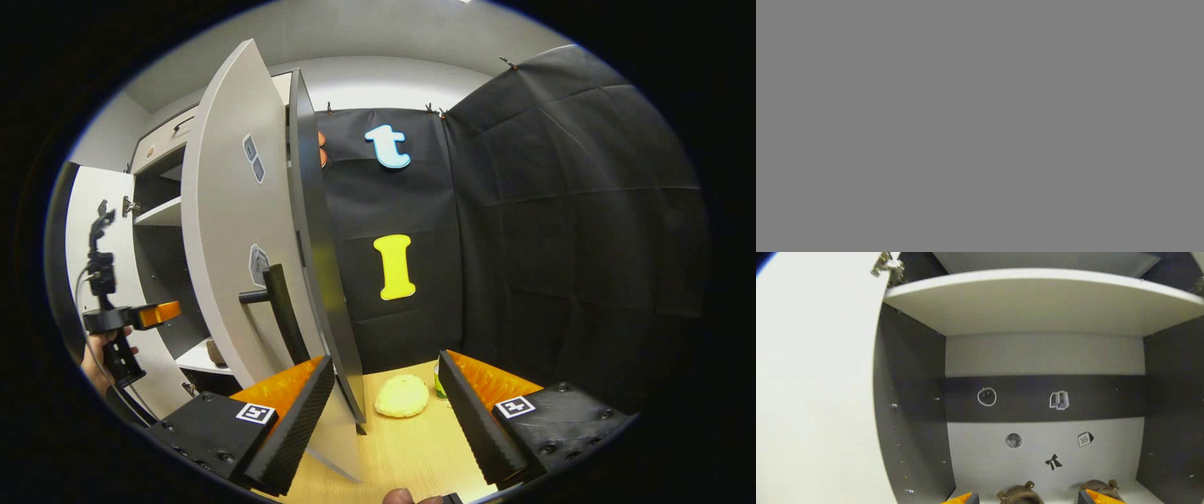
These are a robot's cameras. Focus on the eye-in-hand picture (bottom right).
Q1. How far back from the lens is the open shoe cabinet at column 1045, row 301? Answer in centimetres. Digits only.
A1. 28.2

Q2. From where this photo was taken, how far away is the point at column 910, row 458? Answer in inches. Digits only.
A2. 12.1

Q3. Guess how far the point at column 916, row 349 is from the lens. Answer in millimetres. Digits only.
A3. 364

